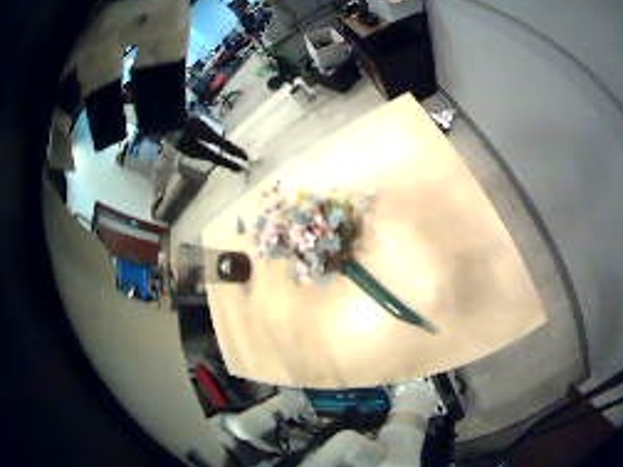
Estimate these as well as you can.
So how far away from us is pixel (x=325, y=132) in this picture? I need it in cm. 157.1 cm
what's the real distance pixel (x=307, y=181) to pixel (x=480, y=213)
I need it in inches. 20.6 in
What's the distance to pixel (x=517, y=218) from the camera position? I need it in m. 0.642 m
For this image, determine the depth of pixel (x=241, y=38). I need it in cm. 328.3 cm
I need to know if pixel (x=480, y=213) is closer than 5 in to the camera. nope
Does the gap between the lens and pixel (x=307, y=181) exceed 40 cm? yep
